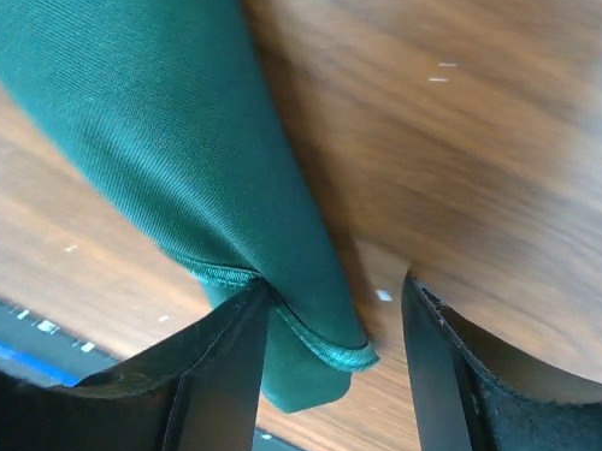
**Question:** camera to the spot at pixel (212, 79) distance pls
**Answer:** 10.2 cm.

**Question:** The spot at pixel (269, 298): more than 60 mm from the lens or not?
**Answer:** Yep.

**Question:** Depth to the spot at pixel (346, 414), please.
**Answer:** 22.7 cm.

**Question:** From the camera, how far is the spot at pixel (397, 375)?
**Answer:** 18.8 cm.

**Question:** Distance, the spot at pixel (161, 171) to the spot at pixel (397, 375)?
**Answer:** 12.7 cm.

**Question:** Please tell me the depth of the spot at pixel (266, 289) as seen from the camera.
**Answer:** 14.1 cm.

